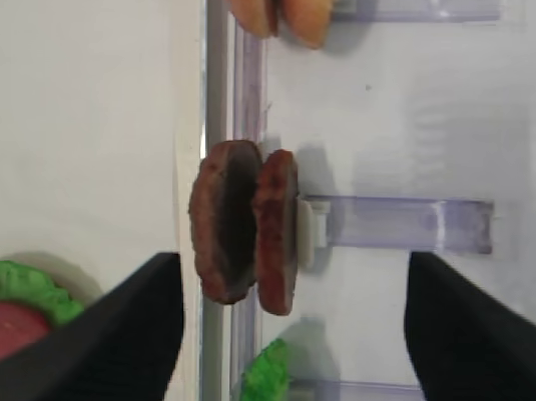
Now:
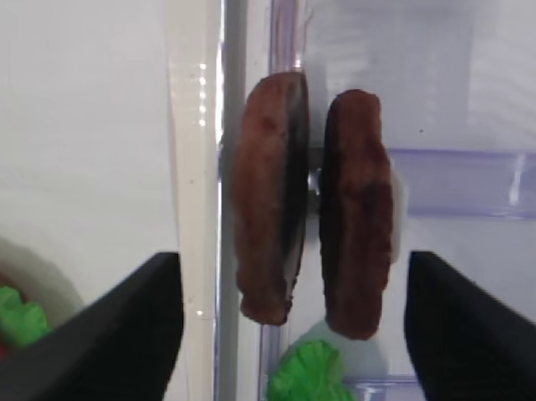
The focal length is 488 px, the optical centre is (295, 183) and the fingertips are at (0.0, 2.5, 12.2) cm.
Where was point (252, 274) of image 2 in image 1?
[202, 259]
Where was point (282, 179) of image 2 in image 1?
[220, 200]
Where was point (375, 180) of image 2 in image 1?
[271, 198]
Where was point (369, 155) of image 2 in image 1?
[271, 184]
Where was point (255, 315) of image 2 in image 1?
[209, 293]
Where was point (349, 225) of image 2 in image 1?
[257, 226]
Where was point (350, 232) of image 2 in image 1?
[258, 231]
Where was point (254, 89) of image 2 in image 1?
[211, 148]
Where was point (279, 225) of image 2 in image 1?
[216, 227]
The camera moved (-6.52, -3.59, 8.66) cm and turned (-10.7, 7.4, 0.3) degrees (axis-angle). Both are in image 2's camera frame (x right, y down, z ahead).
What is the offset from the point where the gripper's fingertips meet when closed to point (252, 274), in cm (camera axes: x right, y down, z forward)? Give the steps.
In image 1: (202, 259)
Lens distortion: small
Corrected for the turn = (202, 259) rotated by (10.7, -7.4, -0.3) degrees = (136, 169)
Parallax in x = 136 - 252 = -116 px
Pixels from centre = 136 - 295 = -159 px
Depth = (focal length * move right - pixels from centre * move ahead) / parallax = (488 * (-6.52) - (-159) * 8.66) / (-116) = (-3181.76 - (-1376.94)) / (-116) = -1804.82 / (-116) = 15.6 cm
Right of the camera = (x - centre x) * depth / focal length = (252 - 295) * 15.6 / 488 = -1.4 cm
Down from the camera = (y - centre y) * depth / focal length = (274 - 183) * 15.6 / 488 = 2.9 cm
Offset = (right, down, depth) - fingertips = (-1.4, 2.9, 15.6) - (0.0, 2.5, 12.2) = (-1.4, 0.4, 3.4) cm
If I closed now, would that point be between the fingertips? no
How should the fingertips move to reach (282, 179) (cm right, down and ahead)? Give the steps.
In image 1: (220, 200)
Lens distortion: small
Corrected for the turn = (220, 200) rotated by (10.7, -7.4, -0.3) degrees = (152, 108)
Parallax in x = 152 - 282 = -130 px
Pixels from centre = 152 - 295 = -143 px
Depth = (focal length * move right - pixels from centre * move ahead) / parallax = (488 * (-6.52) - (-143) * 8.66) / (-130) = (-3181.76 - (-1238.38)) / (-130) = -1943.38 / (-130) = 14.9 cm
Right of the camera = (x - centre x) * depth / focal length = (282 - 295) * 14.9 / 488 = -0.4 cm
Down from the camera = (y - centre y) * depth / focal length = (179 - 183) * 14.9 / 488 = -0.1 cm
Offset = (right, down, depth) - fingertips = (-0.4, -0.1, 14.9) - (0.0, 2.5, 12.2) = (-0.4, -2.6, 2.7) cm
If I closed now, would that point be between the fingertips? no
